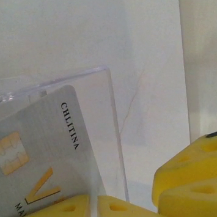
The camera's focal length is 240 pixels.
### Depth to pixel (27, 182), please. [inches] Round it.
It's 3 in away.

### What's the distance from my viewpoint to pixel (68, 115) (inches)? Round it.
Approximately 3 in.

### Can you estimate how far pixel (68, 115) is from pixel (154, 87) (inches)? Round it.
10 in or so.

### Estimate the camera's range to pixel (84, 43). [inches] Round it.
That's 8 in.

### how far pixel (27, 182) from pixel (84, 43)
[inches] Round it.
That's roughly 6 in.

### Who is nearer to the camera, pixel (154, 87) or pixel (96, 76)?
Going with pixel (96, 76).

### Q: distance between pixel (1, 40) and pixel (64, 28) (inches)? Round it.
It's about 2 in.

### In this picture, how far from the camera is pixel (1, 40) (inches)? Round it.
5 in from the camera.

